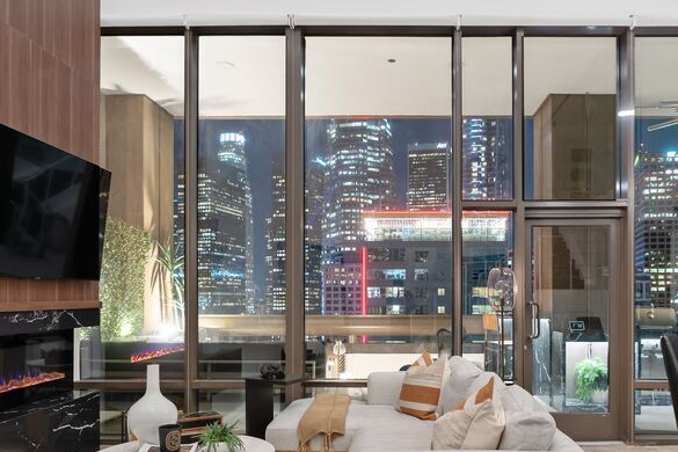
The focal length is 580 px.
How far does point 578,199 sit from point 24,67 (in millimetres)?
4061

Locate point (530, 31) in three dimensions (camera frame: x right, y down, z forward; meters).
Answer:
(1.61, -1.60, 4.93)

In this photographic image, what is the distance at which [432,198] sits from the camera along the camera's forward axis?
4969 mm

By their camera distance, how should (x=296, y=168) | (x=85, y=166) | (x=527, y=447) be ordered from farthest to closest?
(x=296, y=168), (x=85, y=166), (x=527, y=447)

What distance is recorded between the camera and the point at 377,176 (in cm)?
507

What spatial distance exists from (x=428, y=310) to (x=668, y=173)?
2330 mm

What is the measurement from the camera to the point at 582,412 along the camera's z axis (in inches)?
182

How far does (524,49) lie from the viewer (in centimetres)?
495

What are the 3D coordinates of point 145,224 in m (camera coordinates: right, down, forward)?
(-1.60, 0.01, 5.18)

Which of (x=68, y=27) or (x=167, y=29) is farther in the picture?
(x=167, y=29)

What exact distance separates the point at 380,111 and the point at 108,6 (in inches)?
90.5

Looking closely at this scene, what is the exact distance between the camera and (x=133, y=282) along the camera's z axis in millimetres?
5107

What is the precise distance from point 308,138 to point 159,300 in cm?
186

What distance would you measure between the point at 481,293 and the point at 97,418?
122 inches

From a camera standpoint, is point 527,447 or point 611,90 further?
point 611,90

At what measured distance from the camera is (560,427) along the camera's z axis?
4.60m

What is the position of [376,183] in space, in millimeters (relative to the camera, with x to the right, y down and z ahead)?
(337, -347, 5054)

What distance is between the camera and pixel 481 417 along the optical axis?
230cm

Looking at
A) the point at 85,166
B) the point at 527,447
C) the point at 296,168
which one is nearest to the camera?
the point at 527,447

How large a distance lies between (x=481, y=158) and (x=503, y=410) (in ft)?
9.48

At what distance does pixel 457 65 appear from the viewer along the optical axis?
499cm

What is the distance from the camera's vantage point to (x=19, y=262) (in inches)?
144
